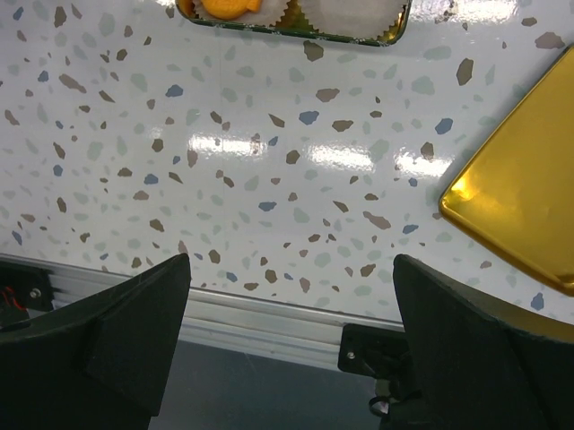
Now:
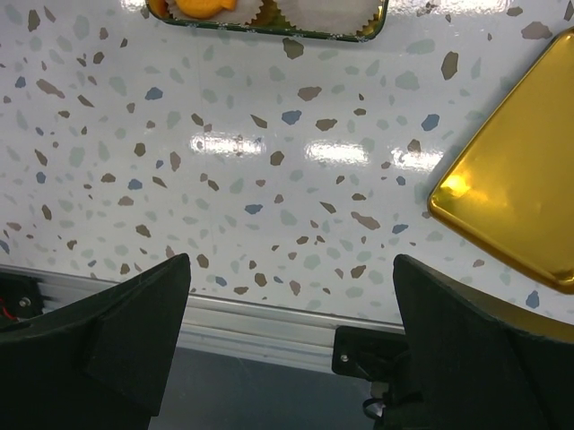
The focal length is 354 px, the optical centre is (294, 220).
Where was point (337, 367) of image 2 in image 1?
[343, 364]
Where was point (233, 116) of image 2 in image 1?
[252, 115]
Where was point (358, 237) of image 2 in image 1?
[369, 237]
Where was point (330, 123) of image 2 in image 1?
[346, 124]
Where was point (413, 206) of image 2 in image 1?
[424, 207]
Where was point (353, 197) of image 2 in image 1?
[366, 197]
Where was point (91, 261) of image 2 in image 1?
[103, 254]
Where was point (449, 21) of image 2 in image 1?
[466, 29]
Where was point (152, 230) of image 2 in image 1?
[165, 225]
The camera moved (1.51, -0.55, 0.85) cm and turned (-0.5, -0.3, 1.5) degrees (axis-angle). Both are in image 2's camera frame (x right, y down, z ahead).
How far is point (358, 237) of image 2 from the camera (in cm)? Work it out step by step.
Same point in image 1: (369, 237)
Lens distortion: small
Without the rotation = (369, 237) rotated by (0.5, 0.3, -1.5) degrees = (371, 232)
Shift in x = 371 - 358 = 13 px
Pixels from centre = 371 - 294 = 77 px
Depth = (focal length * move right - pixels from centre * move ahead) / shift = (354 * 1.51 - 77 * 0.85) / 13 = (534.54 - 65.45) / 13 = 469.09 / 13 = 36.1 cm
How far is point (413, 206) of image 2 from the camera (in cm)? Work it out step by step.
Same point in image 1: (424, 207)
Lens distortion: small
Without the rotation = (424, 207) rotated by (0.5, 0.3, -1.5) degrees = (426, 200)
Shift in x = 426 - 413 = 13 px
Pixels from centre = 426 - 294 = 132 px
Depth = (focal length * move right - pixels from centre * move ahead) / shift = (354 * 1.51 - 132 * 0.85) / 13 = (534.54 - 112.2) / 13 = 422.34 / 13 = 32.5 cm
